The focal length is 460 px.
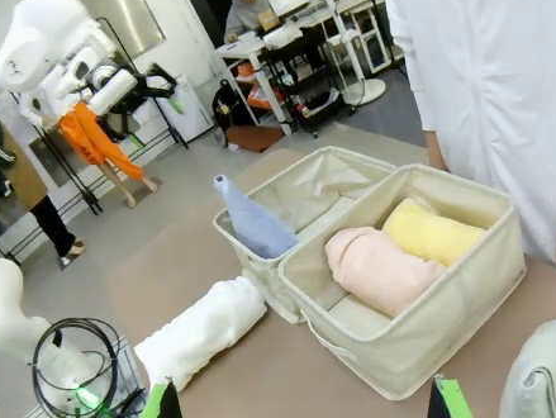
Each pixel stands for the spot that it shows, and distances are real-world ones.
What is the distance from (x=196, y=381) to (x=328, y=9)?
301.4 centimetres

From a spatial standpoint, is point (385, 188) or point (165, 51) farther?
point (165, 51)

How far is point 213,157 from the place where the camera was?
388.4cm

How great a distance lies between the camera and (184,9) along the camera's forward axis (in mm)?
4211

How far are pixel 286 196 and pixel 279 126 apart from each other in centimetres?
293.8

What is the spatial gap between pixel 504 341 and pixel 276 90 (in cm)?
304.3

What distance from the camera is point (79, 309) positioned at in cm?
293.9

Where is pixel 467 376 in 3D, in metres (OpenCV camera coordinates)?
(0.238, 0.208, 0.516)

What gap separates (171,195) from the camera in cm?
369.3

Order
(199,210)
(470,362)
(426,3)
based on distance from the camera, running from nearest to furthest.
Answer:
(470,362) < (426,3) < (199,210)

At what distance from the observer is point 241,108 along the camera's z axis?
402.5 centimetres

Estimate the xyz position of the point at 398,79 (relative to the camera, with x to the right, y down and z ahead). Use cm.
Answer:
(94.9, -106.0, 352.2)

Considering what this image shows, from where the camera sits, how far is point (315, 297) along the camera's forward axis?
68.9cm

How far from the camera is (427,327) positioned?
492mm

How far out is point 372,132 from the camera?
2.99 m

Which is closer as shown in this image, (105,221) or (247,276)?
(247,276)

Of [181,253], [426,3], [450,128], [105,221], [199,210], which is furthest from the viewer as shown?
[105,221]

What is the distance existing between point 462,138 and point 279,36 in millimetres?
2661

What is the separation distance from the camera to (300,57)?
3.40m

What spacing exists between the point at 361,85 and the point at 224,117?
124.1 cm

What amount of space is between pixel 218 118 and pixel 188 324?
136.79 inches

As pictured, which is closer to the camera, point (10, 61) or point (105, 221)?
point (10, 61)

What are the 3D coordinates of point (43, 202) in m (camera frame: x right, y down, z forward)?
(-1.994, -0.097, 3.575)
